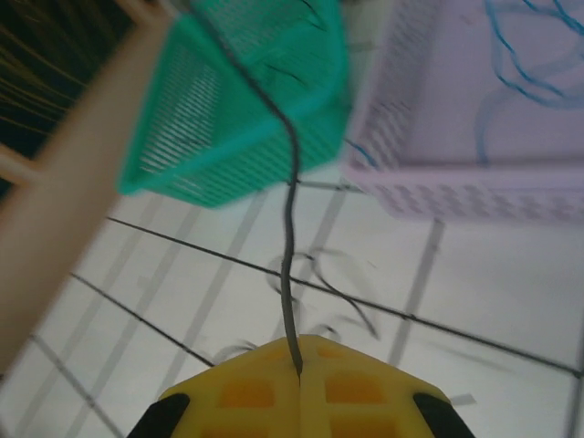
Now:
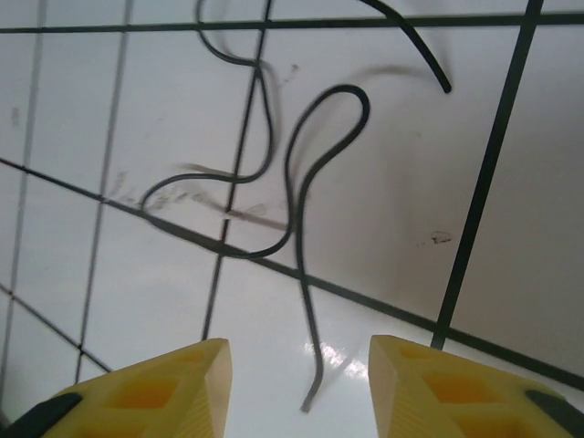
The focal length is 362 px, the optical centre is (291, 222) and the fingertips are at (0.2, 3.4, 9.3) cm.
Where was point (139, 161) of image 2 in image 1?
[218, 332]
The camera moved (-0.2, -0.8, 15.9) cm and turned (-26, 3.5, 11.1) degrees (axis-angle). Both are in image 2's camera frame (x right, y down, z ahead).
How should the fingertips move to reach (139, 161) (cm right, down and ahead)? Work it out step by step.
Match in image 1: (218, 332)
Lens distortion: small
With the camera's turn undone = (218, 332) rotated by (26, -3.5, -11.1) degrees = (204, 179)
Shift in x = 204 - 139 = 65 px
Pixels from centre = 204 - 291 = -87 px
Depth = (focal length * move right - pixels from centre * move ahead) / shift = (362 * (-0.2) - (-87) * 15.9) / 65 = (-72.4 - (-1383.3)) / 65 = 1310.9 / 65 = 20.2 cm
Right of the camera: about -8.6 cm
Down from the camera: about -3.5 cm
From the fingertips = (right, down, depth) - fingertips = (-8.6, -3.5, 20.2) - (0.2, 3.4, 9.3) = (-8.8, -6.9, 10.9) cm
Between the fingers? no
